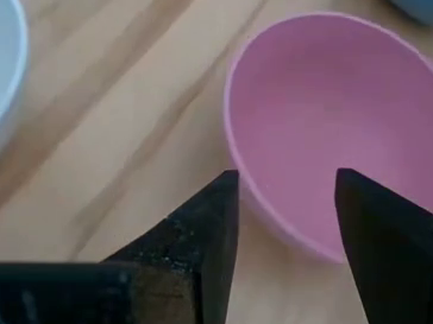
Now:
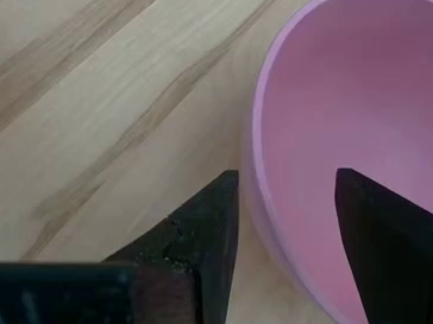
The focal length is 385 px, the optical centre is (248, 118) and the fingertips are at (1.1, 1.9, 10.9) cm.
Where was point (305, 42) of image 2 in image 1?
[261, 62]
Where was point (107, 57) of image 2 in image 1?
[115, 99]
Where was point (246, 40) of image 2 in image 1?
[221, 71]
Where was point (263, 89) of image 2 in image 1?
[228, 105]
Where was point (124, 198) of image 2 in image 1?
[140, 205]
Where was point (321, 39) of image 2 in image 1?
[275, 59]
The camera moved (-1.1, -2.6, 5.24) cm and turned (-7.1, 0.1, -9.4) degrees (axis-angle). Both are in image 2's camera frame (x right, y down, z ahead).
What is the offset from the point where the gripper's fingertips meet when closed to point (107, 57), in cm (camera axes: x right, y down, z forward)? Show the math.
Same point in image 1: (115, 99)
Lens distortion: small
Without the rotation = (115, 99) rotated by (7.1, -0.1, 9.4) degrees = (121, 29)
Parallax in y = 29 - 57 = -28 px
Pixels from centre = 29 - 118 = -89 px
Depth = (focal length * move down - pixels from centre * move ahead) / parallax = (385 * (-2.6) - (-89) * 5.24) / (-28) = (-1001 - (-466.36)) / (-28) = -534.64 / (-28) = 19.1 cm
Right of the camera = (x - centre x) * depth / focal length = (107 - 248) * 19.1 / 385 = -7.0 cm
Down from the camera = (y - centre y) * depth / focal length = (57 - 118) * 19.1 / 385 = -3.0 cm
From the fingertips = (right, down, depth) - fingertips = (-7.0, -3.0, 19.1) - (1.1, 1.9, 10.9) = (-8.1, -4.9, 8.2) cm
Between the fingers? no
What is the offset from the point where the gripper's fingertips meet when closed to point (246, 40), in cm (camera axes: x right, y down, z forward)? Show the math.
Same point in image 1: (221, 71)
Lens distortion: small
Without the rotation = (221, 71) rotated by (7.1, -0.1, 9.4) degrees = (232, 18)
Parallax in y = 18 - 40 = -22 px
Pixels from centre = 18 - 118 = -100 px
Depth = (focal length * move down - pixels from centre * move ahead) / parallax = (385 * (-2.6) - (-100) * 5.24) / (-22) = (-1001 - (-524)) / (-22) = -477 / (-22) = 21.7 cm
Right of the camera = (x - centre x) * depth / focal length = (246 - 248) * 21.7 / 385 = -0.1 cm
Down from the camera = (y - centre y) * depth / focal length = (40 - 118) * 21.7 / 385 = -4.4 cm
From the fingertips = (right, down, depth) - fingertips = (-0.1, -4.4, 21.7) - (1.1, 1.9, 10.9) = (-1.2, -6.3, 10.8) cm
Between the fingers? no
